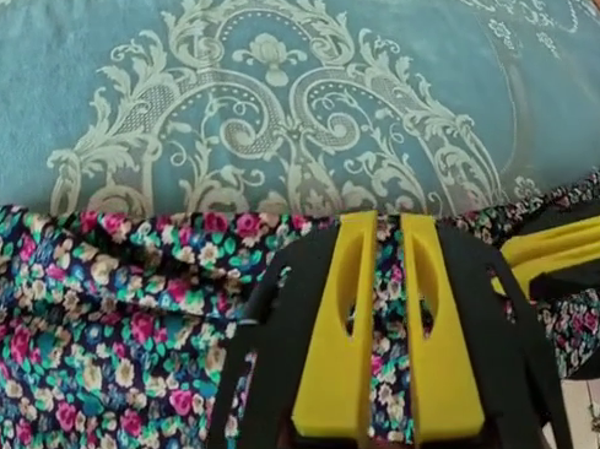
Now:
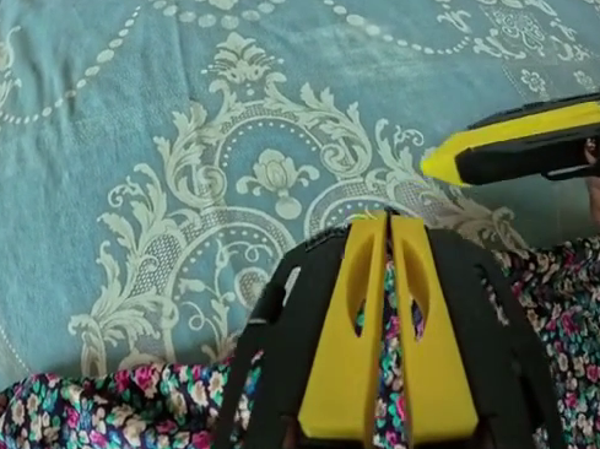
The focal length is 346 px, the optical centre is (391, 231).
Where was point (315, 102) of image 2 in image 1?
[309, 6]
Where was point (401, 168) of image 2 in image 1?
[379, 66]
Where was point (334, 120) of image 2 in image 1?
[324, 22]
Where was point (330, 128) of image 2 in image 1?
[320, 26]
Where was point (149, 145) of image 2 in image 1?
[156, 17]
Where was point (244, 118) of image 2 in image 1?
[245, 8]
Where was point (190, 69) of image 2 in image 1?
out of view
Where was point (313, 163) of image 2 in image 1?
[302, 49]
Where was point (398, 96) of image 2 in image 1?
[380, 14]
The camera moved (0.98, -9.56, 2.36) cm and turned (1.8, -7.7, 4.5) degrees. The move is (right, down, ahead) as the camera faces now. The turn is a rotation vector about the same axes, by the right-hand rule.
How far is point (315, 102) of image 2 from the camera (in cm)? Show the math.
Same point in image 1: (309, 6)
Lens distortion: too large to triangulate
Depth by eye: about 29.1 cm
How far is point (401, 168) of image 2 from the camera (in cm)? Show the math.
Same point in image 1: (379, 66)
Lens distortion: too large to triangulate
Depth by eye: about 29.2 cm
